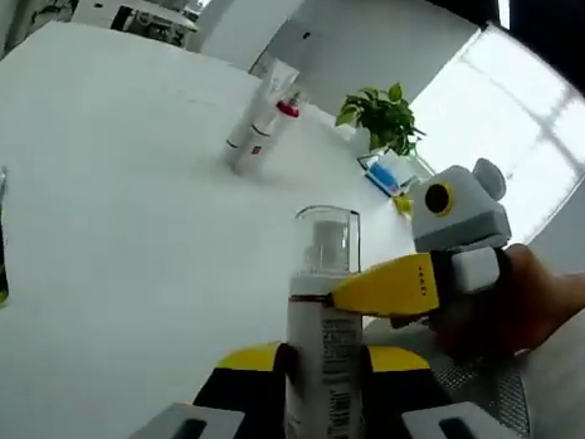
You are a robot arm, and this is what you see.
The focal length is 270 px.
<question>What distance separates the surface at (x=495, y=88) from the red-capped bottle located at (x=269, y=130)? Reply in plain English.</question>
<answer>Straight-line distance, the surface at (x=495, y=88) to the red-capped bottle located at (x=269, y=130): 2.74 meters.</answer>
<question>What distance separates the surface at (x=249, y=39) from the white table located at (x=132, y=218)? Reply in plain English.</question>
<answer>Straight-line distance, the surface at (x=249, y=39) to the white table located at (x=132, y=218): 3.10 meters.</answer>
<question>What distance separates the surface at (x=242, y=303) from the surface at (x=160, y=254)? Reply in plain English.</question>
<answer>Straight-line distance, the surface at (x=242, y=303) to the surface at (x=160, y=254): 0.09 meters.</answer>
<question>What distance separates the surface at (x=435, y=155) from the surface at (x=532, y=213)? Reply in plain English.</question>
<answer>Straight-line distance, the surface at (x=435, y=155) to the surface at (x=532, y=213): 1.16 meters.</answer>
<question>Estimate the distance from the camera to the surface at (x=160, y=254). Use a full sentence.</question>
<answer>The distance from the camera to the surface at (x=160, y=254) comes out to 0.23 meters.</answer>
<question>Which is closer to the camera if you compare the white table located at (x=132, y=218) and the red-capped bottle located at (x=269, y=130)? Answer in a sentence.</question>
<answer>Between the white table located at (x=132, y=218) and the red-capped bottle located at (x=269, y=130), the one that comes first in depth is the white table.</answer>
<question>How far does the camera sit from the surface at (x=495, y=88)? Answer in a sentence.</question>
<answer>The surface at (x=495, y=88) lies at roughly 1.83 meters from the camera.</answer>
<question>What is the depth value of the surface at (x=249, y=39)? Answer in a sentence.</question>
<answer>In camera coordinates, the surface at (x=249, y=39) has a depth of 2.53 meters.</answer>
